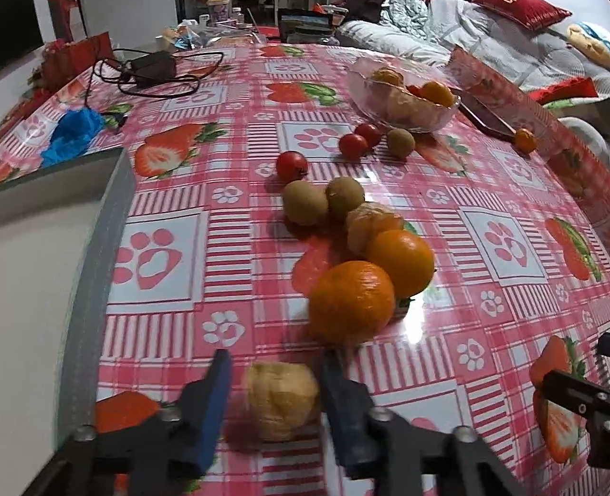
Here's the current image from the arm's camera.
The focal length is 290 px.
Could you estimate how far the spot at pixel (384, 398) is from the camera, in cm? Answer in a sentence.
The spot at pixel (384, 398) lies at roughly 11.4 cm from the camera.
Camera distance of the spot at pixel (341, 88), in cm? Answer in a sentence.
The spot at pixel (341, 88) is at a depth of 34.4 cm.
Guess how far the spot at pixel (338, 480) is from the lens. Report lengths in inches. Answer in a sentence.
In camera coordinates, the spot at pixel (338, 480) has a depth of 3.5 in.
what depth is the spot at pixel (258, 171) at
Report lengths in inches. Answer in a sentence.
From where the picture was taken, the spot at pixel (258, 171) is about 8.2 in away.
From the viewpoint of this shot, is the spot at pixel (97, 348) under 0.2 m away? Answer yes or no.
Yes
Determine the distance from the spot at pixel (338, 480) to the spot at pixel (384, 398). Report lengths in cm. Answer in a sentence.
The distance from the spot at pixel (338, 480) to the spot at pixel (384, 398) is 4.1 cm.
